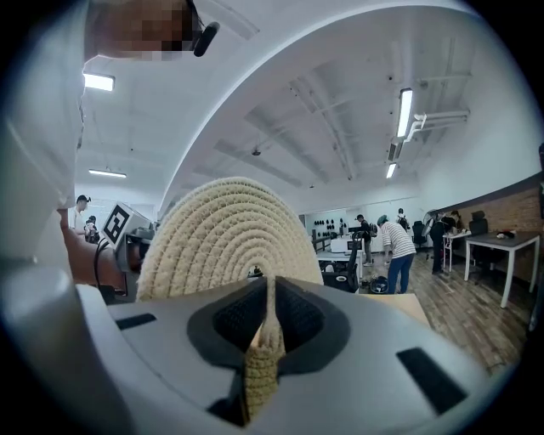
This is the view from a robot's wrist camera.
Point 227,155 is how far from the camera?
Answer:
3.60 metres.
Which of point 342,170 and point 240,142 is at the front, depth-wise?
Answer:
Point 240,142.
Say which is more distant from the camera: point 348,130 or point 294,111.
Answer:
Point 348,130.
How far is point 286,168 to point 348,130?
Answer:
2.56 metres.
